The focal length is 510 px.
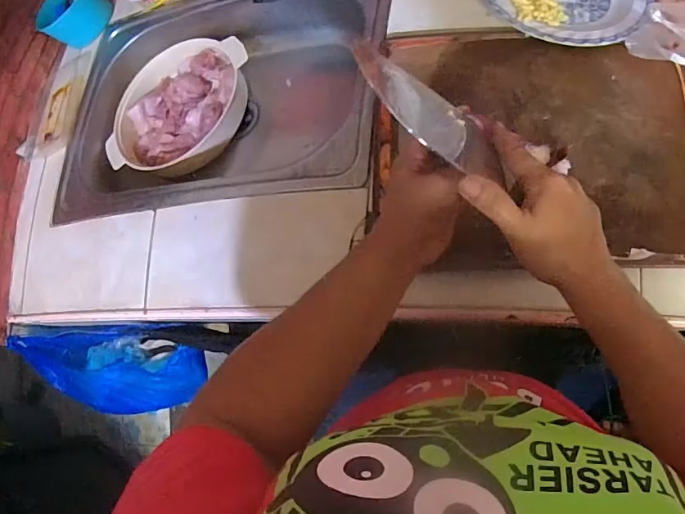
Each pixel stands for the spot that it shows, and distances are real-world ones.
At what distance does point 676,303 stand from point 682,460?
0.250 meters

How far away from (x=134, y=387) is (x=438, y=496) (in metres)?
0.890

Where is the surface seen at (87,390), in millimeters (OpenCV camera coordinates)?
(-547, 240, 932)

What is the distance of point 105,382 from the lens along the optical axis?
0.937 metres

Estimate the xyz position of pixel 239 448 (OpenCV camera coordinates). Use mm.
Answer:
(-67, 111, 287)

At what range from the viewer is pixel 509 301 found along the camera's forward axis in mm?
513

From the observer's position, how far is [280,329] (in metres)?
0.347

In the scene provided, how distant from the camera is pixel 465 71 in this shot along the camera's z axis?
569 mm

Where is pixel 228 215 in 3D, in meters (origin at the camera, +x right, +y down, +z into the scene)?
(-0.146, -0.055, 0.629)

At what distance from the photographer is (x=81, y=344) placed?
34.39 inches

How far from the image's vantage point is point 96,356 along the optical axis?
931 millimetres

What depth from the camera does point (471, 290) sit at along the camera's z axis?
52.6 centimetres

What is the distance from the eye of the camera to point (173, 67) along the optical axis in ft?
2.888

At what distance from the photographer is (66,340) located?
2.830ft
